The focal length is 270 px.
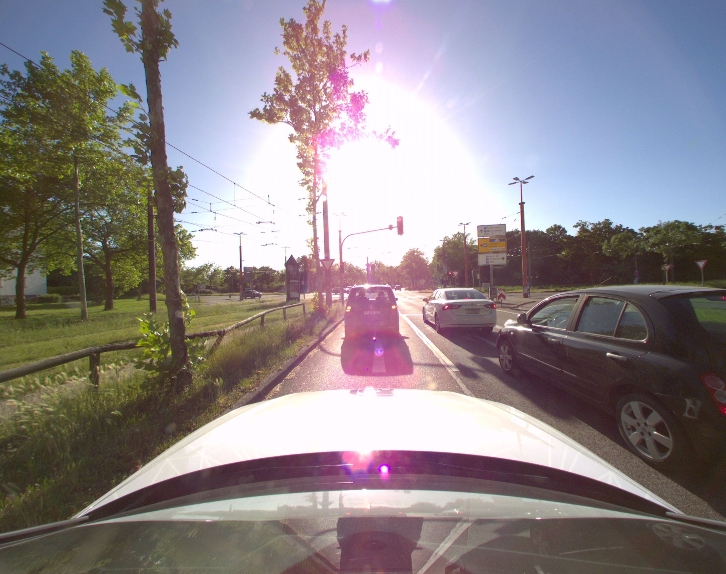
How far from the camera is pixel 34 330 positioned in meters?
9.47

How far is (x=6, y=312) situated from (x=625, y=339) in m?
42.7

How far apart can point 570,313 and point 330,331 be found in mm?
7056

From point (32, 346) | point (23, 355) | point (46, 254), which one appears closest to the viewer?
point (23, 355)

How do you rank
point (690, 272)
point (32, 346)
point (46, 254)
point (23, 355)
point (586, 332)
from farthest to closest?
point (690, 272) → point (46, 254) → point (32, 346) → point (23, 355) → point (586, 332)

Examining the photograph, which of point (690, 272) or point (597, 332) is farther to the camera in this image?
point (690, 272)

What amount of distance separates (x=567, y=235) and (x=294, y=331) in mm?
77077

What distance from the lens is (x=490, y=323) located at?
320 inches

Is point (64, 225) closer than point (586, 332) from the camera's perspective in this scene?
No

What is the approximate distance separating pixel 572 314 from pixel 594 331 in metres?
0.30

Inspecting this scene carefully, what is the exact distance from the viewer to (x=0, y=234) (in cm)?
2144

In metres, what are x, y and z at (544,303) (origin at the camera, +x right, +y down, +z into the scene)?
(2.92, 0.29, 4.48)

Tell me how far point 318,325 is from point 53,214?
81.5 ft

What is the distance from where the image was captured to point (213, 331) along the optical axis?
531 cm

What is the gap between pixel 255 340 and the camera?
5378 mm

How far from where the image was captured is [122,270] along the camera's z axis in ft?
91.4

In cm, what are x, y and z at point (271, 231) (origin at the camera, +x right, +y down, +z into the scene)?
(-791, -434, 2233)

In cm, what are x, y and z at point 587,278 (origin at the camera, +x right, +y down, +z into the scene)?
(4830, -151, 5984)

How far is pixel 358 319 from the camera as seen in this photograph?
8.05 meters

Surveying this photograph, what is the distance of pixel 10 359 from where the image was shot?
19.7 feet

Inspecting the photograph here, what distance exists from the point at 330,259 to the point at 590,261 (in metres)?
65.7

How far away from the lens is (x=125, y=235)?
2799 cm

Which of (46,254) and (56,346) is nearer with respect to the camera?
(56,346)
